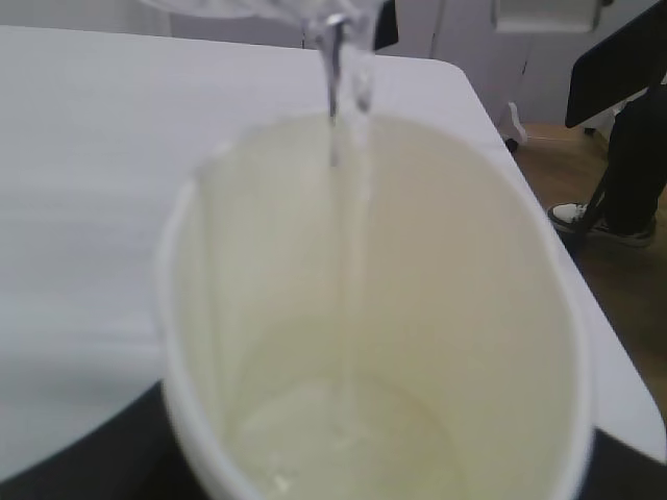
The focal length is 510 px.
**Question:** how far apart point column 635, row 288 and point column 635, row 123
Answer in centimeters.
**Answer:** It comes to 42.5 centimeters.

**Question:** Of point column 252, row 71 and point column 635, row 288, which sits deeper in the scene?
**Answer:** Point column 635, row 288 is deeper.

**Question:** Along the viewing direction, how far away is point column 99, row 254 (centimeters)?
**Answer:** It's about 23.5 centimeters away.

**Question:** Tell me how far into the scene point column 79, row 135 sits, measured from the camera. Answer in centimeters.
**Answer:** 32.0 centimeters from the camera.

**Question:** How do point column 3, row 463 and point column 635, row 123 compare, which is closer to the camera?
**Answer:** Should be point column 3, row 463.

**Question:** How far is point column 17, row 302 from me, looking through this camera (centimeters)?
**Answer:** I'd say 20.9 centimeters.

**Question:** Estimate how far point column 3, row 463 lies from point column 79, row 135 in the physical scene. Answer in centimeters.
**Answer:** 21.7 centimeters or so.

